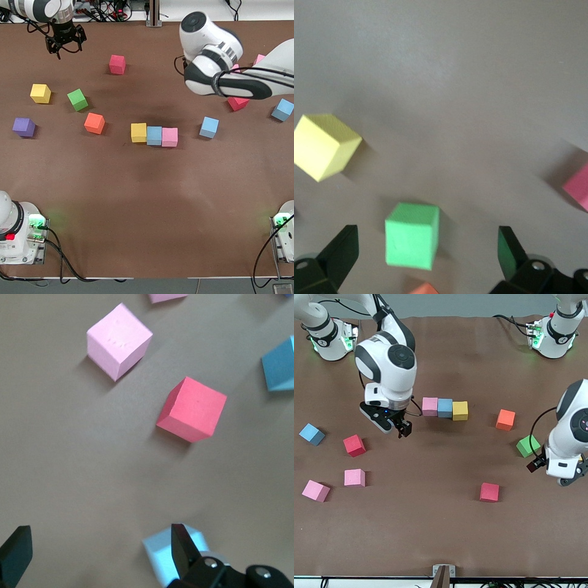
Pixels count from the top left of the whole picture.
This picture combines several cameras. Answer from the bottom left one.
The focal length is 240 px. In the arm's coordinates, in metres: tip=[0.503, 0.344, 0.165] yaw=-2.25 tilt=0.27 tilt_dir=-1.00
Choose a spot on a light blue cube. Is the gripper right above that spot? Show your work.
Light blue cube: pixel (162, 558)
Going straight down, the gripper lands at: (98, 501)
Gap right in the picture ≈ 0.072 m
Gap up in the picture ≈ -0.060 m
Picture right, in the arm's axes = (cos(yaw), sin(yaw)) = (cos(-2.25), sin(-2.25)) = (-0.628, -0.778)
Picture up, in the arm's axes = (-sin(yaw), cos(yaw)) = (0.778, -0.628)
Move = gap right · picture right + gap up · picture up = 0.072 · (-0.628, -0.778) + (-0.060) · (0.778, -0.628) = (-0.092, -0.018) m
Goal = tip + move = (0.503, 0.344) + (-0.092, -0.018) = (0.411, 0.326) m
Distance to move = √((-0.092)² + (-0.018)²) = 0.094 m
Lined up (within 0.02 m)? 0.094 ≥ 0.02, so no
